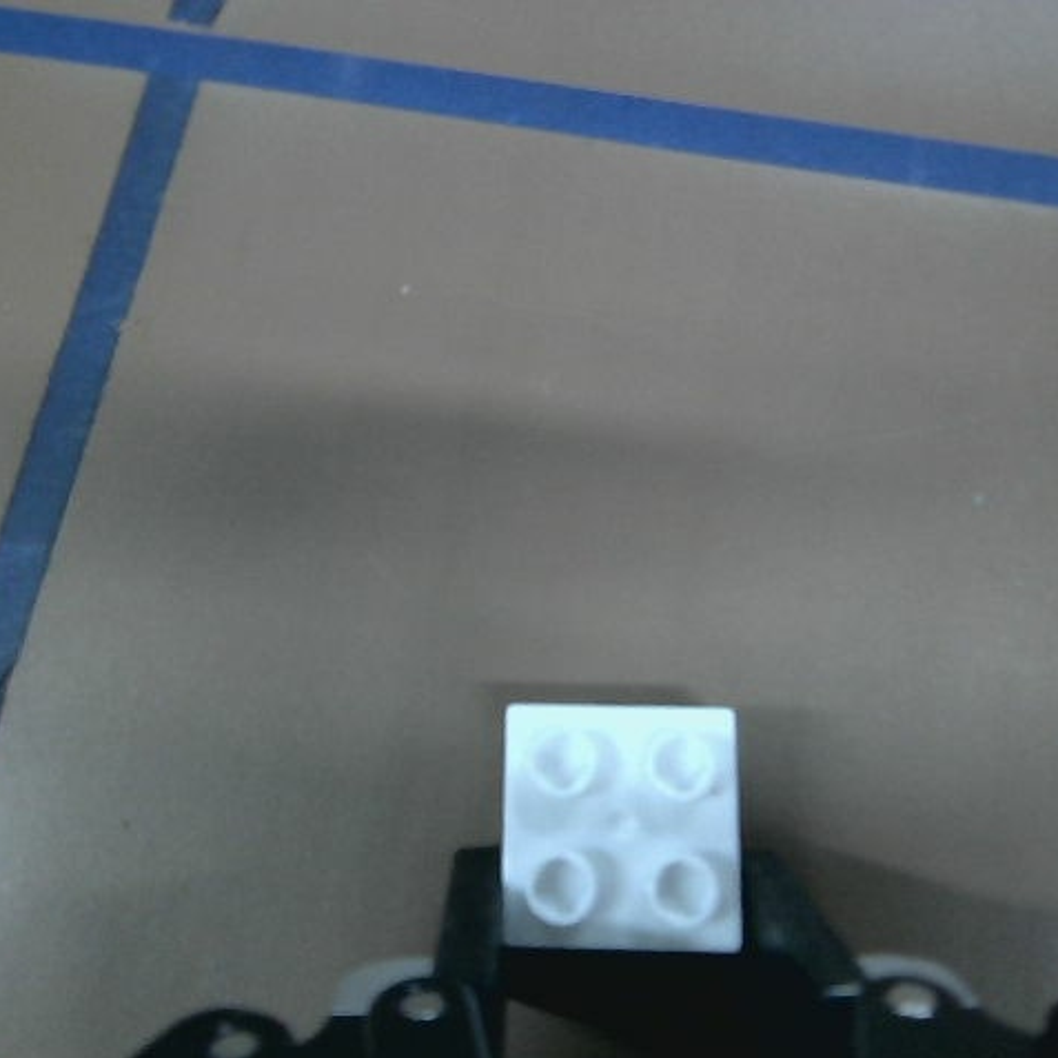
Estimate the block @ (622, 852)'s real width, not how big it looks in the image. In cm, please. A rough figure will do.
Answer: 3 centimeters
